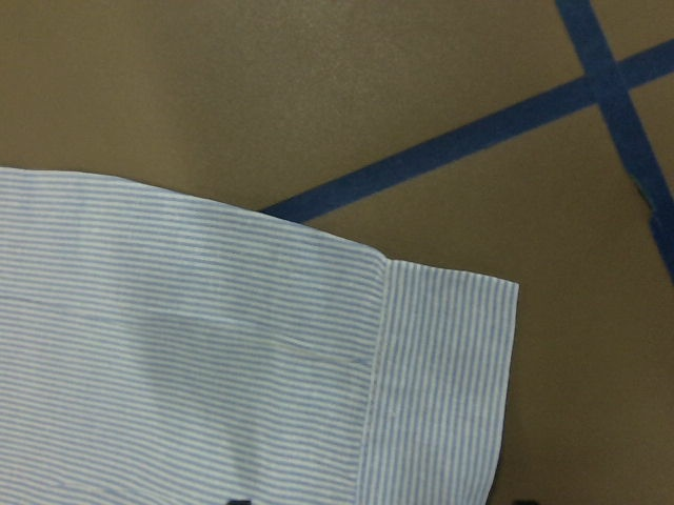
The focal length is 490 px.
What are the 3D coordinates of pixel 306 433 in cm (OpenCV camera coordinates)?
(-1.1, 6.3, 16.7)

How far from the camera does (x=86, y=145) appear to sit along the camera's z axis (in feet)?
0.615

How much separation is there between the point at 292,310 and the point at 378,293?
1.21 inches

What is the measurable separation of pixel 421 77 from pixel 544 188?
0.056 metres

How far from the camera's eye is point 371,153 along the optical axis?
171 mm

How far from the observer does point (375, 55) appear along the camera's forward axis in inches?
6.71

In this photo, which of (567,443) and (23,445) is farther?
(23,445)

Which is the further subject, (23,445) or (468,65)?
(23,445)

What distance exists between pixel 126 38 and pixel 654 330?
21.3 cm

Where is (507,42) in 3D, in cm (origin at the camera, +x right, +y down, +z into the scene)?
(5.7, -7.0, 16.4)

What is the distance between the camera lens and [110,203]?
0.181 meters

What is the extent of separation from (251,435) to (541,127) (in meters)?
0.145

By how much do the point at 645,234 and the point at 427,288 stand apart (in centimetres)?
7.2

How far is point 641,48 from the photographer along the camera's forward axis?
0.517 ft

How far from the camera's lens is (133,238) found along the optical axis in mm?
179

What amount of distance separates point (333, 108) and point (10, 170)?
0.129 meters

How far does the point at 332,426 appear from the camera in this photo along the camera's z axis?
0.166 meters

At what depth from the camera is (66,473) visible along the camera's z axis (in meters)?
0.184

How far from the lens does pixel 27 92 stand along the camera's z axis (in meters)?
0.191

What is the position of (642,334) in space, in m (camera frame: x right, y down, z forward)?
(0.099, 0.027, 0.158)

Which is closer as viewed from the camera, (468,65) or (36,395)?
(468,65)
